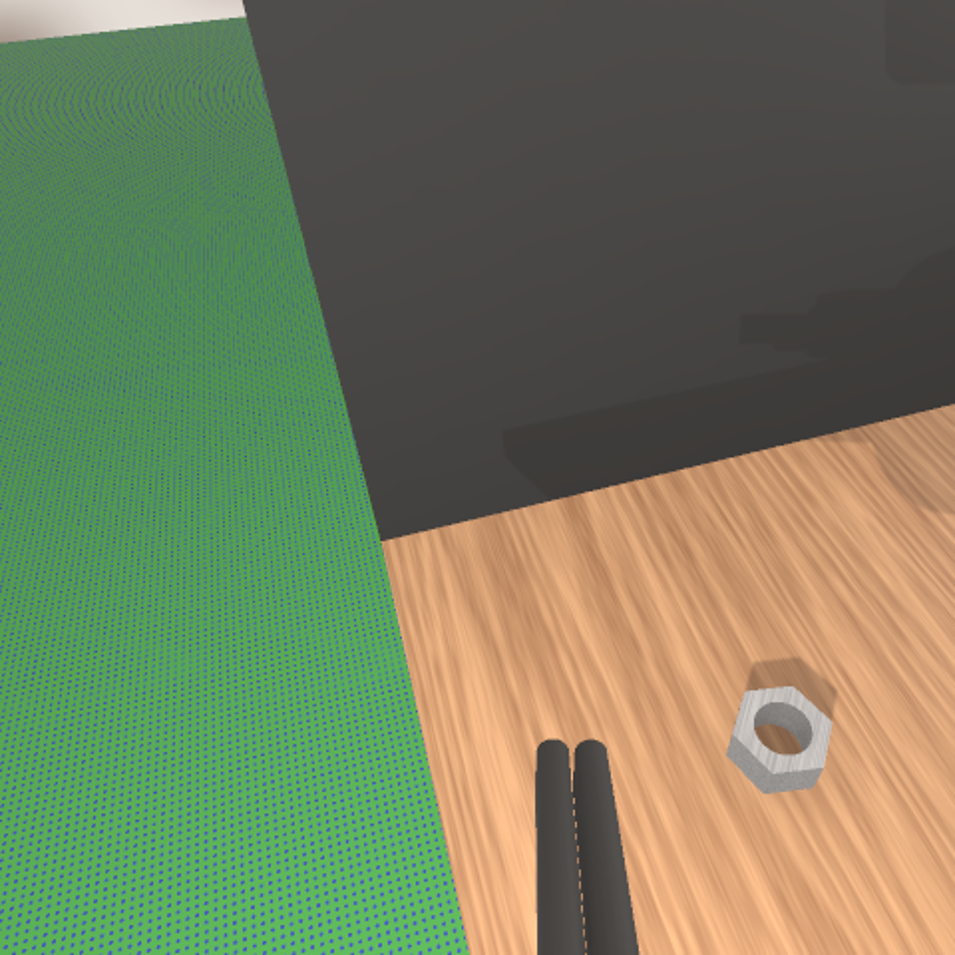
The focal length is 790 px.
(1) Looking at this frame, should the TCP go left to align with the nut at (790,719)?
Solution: No
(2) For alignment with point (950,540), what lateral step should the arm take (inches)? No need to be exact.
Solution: right 9
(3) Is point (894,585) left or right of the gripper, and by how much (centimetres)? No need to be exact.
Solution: right 19
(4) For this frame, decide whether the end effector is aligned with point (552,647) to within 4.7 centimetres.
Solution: No
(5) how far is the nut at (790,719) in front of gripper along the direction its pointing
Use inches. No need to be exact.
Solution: 7
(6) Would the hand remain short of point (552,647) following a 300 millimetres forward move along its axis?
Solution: No
